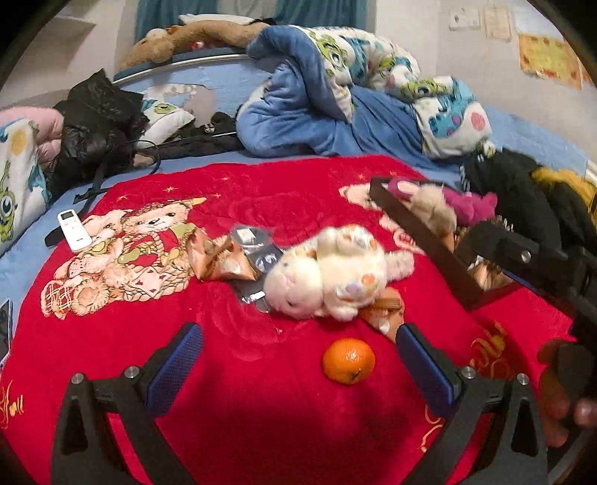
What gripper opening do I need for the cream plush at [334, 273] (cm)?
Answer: 9.7 cm
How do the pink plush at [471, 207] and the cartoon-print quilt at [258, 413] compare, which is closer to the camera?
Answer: the cartoon-print quilt
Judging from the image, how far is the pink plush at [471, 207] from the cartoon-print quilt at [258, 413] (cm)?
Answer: 40.6 cm
